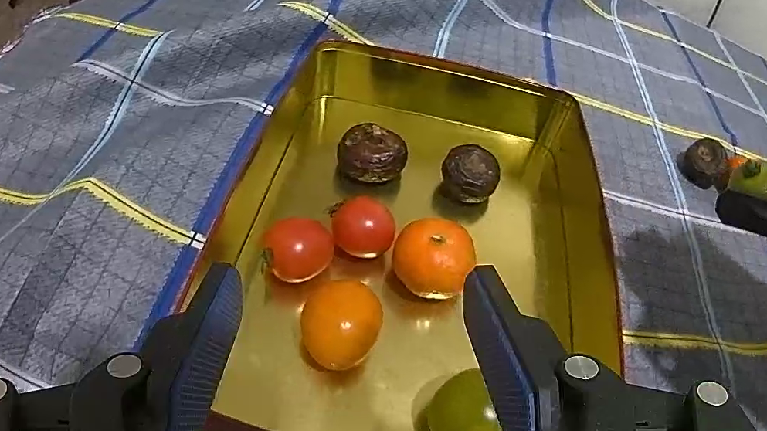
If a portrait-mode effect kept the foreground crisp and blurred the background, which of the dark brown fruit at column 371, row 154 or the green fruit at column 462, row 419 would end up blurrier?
the dark brown fruit
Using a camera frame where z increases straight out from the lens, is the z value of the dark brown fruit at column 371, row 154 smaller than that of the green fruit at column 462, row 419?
no
